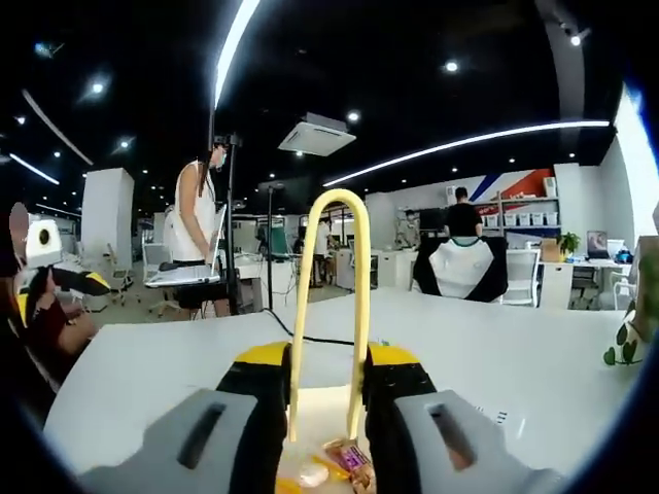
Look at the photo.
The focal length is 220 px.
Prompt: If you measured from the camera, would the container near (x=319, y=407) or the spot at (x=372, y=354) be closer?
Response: spot at (x=372, y=354)

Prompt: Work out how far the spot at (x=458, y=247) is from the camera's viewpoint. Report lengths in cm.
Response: 86.4

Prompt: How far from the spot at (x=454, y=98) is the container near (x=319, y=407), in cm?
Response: 338.7

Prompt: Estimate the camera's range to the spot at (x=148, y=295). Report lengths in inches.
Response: 106.7

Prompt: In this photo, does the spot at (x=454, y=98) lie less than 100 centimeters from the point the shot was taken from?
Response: no

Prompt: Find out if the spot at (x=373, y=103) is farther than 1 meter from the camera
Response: yes

